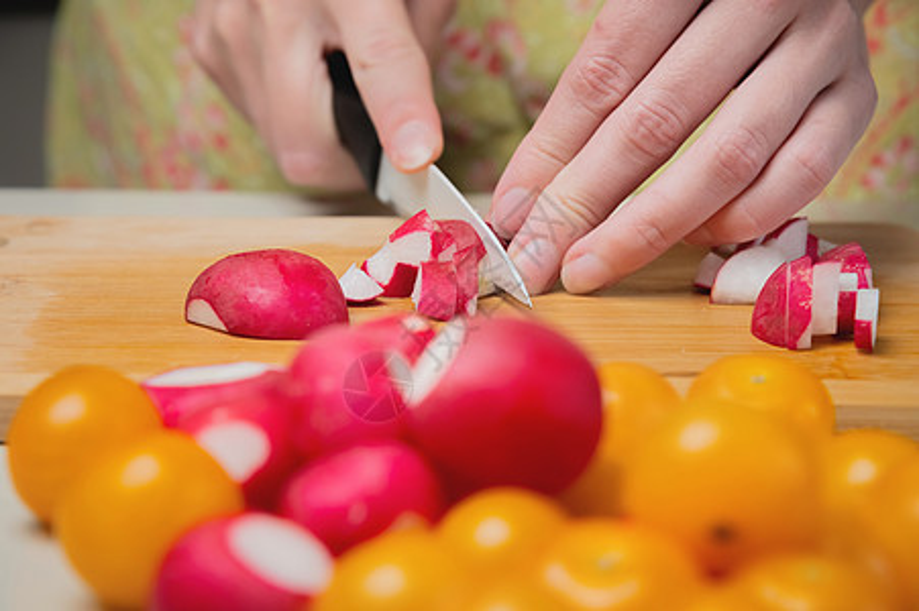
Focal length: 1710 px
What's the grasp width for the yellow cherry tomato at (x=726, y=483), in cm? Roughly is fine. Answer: My estimate is 3 cm.
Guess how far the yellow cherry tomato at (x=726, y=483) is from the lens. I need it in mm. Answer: It's roughly 247 mm from the lens.
